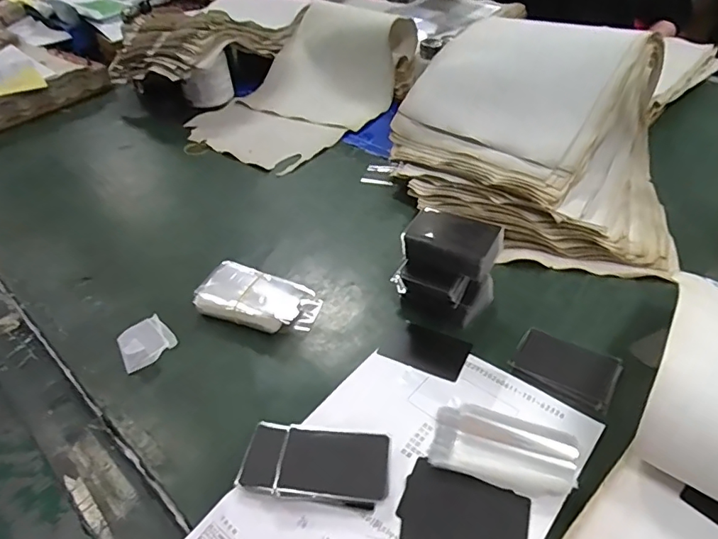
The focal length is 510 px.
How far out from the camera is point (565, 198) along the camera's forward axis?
24.58 inches

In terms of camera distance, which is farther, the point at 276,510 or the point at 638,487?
the point at 276,510

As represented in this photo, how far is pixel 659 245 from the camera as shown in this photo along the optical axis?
0.593 meters

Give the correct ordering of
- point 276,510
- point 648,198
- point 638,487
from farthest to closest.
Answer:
point 648,198 > point 276,510 > point 638,487

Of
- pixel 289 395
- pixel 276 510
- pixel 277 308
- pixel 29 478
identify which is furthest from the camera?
pixel 29 478

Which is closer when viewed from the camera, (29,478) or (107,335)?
(107,335)

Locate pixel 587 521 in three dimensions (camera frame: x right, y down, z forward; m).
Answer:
(0.156, 0.172, 0.347)

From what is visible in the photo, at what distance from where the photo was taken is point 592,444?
1.388ft

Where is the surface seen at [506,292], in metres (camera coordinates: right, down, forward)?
(0.163, 0.025, 0.561)

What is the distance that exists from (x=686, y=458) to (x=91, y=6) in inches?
61.76

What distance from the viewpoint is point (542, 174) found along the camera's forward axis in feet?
2.115

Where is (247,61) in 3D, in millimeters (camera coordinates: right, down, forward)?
(-237, -445, 1088)

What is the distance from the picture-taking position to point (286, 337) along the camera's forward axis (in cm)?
54.5

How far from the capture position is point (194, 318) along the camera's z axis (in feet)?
1.854

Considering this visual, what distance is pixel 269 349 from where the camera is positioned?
535 mm

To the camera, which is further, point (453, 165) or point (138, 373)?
point (453, 165)

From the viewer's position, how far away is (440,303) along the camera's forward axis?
1.734 feet

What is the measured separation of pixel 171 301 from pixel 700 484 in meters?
0.513

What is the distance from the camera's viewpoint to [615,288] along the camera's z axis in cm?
55.8

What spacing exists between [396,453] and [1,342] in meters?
0.462

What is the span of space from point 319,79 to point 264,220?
47.8cm

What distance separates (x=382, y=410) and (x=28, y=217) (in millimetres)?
630

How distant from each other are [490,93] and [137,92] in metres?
0.748
